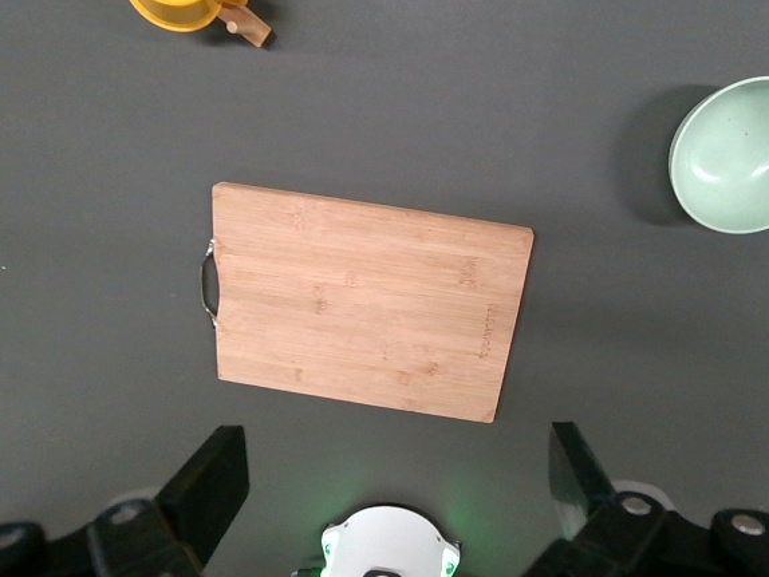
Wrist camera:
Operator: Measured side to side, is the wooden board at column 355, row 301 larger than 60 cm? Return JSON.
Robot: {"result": false}
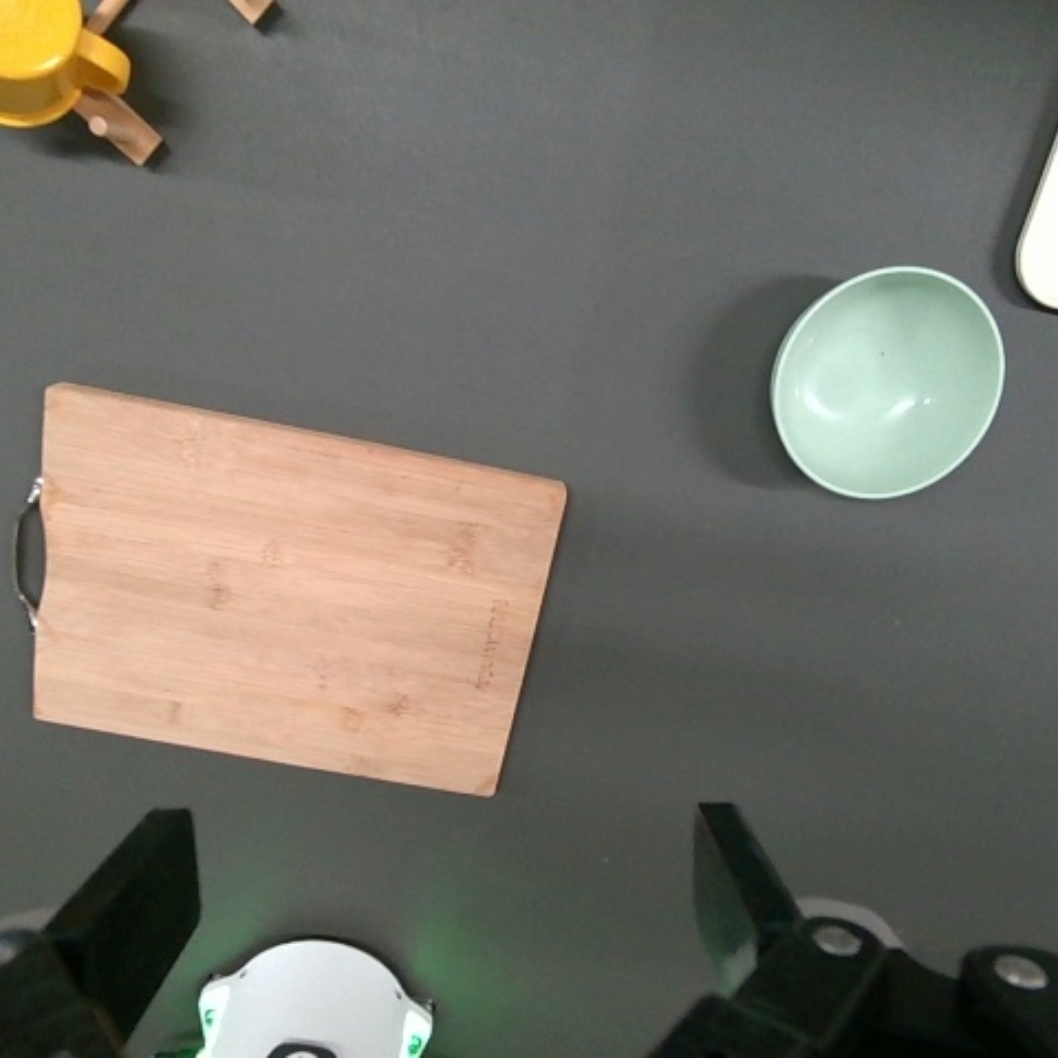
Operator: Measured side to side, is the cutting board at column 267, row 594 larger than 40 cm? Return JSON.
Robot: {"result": false}
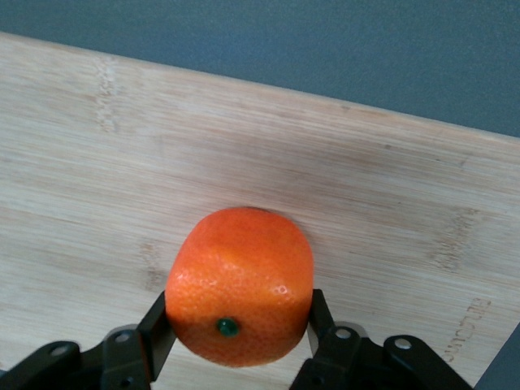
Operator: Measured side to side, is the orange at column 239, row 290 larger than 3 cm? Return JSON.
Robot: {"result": true}
